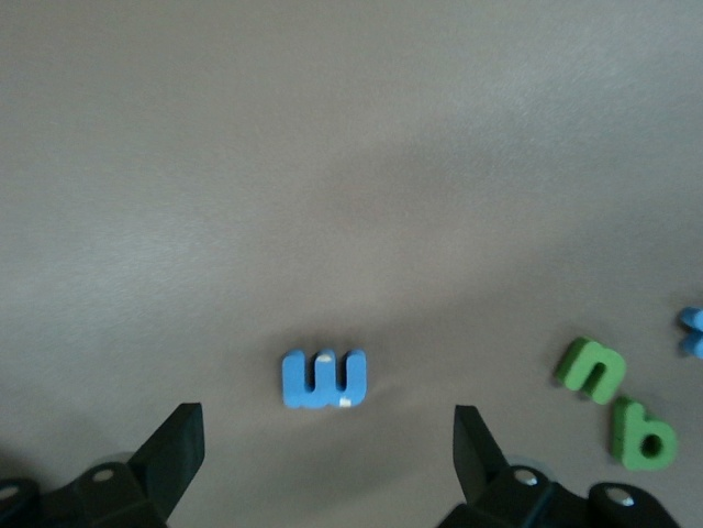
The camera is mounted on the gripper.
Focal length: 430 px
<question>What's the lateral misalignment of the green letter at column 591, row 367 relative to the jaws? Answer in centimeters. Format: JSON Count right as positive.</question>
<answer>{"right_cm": 11.4}</answer>
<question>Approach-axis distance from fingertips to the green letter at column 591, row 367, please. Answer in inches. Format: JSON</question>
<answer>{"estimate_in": 0.9}</answer>
